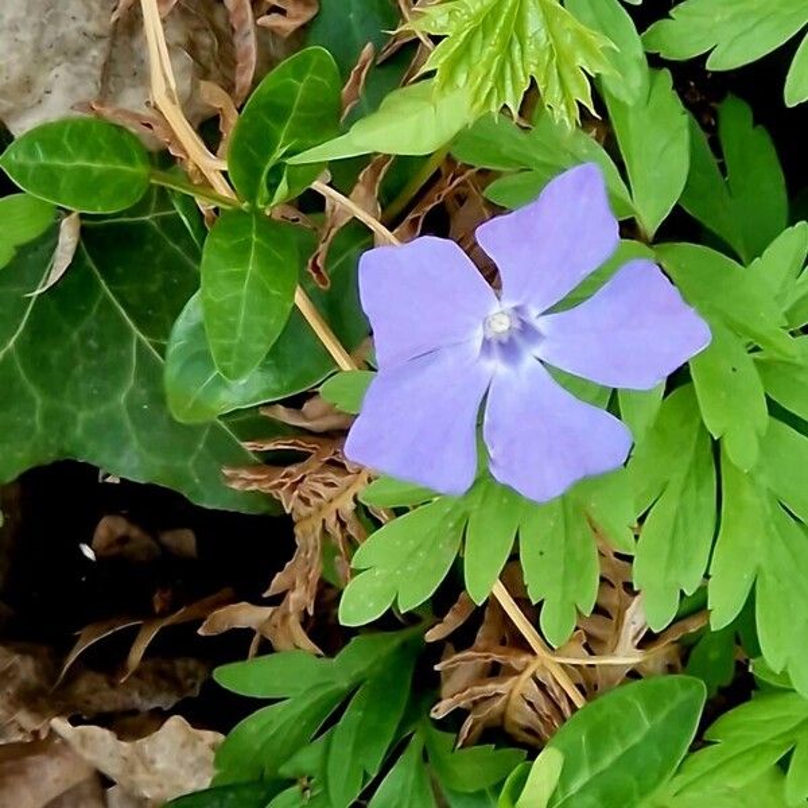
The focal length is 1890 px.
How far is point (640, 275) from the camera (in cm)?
19.2
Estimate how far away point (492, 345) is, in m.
0.202
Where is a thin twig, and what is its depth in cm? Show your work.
Location: (536, 643)
Opposite edges: (494, 583), (582, 706)
Apparent size = √((582 - 494)² + (706 - 583)²) = 151 px
Actual size ≈ 1.9 cm
Distance = focal length × actual size / apparent size = 1890 × 1.9 / 151 = 23.8 cm
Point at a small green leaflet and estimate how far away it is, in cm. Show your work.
Location: (674, 507)
Opposite edges: (665, 625), (682, 388)
Apparent size = √((682 - 665)² + (625 - 388)²) = 238 px
Actual size ≈ 2.8 cm
Distance = focal length × actual size / apparent size = 1890 × 2.8 / 238 = 22.2 cm
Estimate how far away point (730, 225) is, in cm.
23.2
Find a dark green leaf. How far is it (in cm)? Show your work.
Location: (284, 354)
Opposite edges: (169, 406), (357, 292)
Apparent size = √((357 - 169)² + (406 - 292)²) = 220 px
Actual size ≈ 2.6 cm
Distance = focal length × actual size / apparent size = 1890 × 2.6 / 220 = 22.3 cm
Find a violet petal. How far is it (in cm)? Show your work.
Location: (625, 331)
Opposite edges: (537, 349), (699, 317)
Apparent size = √((699 - 537)² + (349 - 317)²) = 165 px
Actual size ≈ 1.7 cm
Distance = focal length × actual size / apparent size = 1890 × 1.7 / 165 = 19.5 cm
